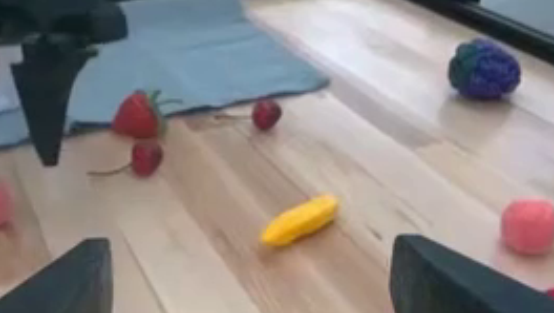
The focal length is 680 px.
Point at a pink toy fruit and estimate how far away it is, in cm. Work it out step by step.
Location: (529, 223)
Edges: (531, 200), (531, 255)
Apparent size = 255 - 200 = 55 px
Real size ≈ 3.1 cm
Distance from the camera = focal length × real size / apparent size = 680 × 3.1 / 55 = 38.3 cm
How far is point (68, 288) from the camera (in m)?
0.084
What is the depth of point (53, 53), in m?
0.422
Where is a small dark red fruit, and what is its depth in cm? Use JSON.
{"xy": [267, 112], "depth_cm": 50.7}
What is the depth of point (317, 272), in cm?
37.2
